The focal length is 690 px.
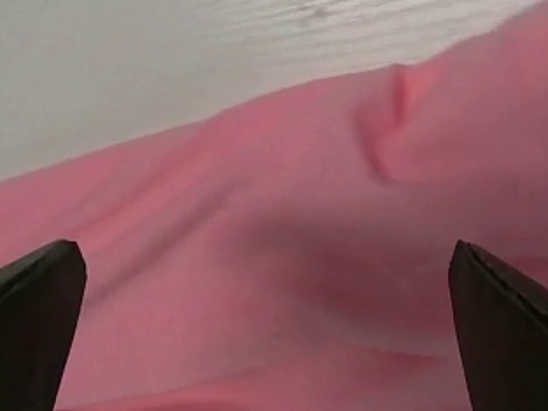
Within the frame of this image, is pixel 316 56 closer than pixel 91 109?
Yes

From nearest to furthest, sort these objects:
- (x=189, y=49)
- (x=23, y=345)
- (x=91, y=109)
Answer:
1. (x=23, y=345)
2. (x=189, y=49)
3. (x=91, y=109)

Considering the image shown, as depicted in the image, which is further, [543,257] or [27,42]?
[27,42]

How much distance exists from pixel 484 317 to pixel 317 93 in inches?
4.32

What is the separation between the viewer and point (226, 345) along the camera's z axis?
25.3cm

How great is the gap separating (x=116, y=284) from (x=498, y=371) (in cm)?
17.7

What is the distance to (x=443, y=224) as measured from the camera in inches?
8.37

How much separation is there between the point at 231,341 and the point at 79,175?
0.084 meters

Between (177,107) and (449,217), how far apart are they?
3.86 inches

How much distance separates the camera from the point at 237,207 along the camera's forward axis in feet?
0.779

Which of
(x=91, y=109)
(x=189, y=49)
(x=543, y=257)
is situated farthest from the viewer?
(x=91, y=109)

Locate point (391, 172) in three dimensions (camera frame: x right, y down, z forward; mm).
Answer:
(37, -11, 215)

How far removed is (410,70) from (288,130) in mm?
44

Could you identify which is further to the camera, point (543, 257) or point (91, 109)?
point (91, 109)

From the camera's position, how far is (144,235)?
254 mm

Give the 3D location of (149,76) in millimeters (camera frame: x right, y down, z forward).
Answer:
(-43, -45, 237)

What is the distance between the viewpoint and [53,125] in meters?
0.256

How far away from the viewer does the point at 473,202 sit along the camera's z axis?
8.17 inches

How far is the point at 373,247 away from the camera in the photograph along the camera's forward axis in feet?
0.732

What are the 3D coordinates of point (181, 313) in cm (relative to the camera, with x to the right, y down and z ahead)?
(-3.4, 4.0, 25.7)

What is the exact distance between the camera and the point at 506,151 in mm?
200

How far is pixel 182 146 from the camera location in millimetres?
239
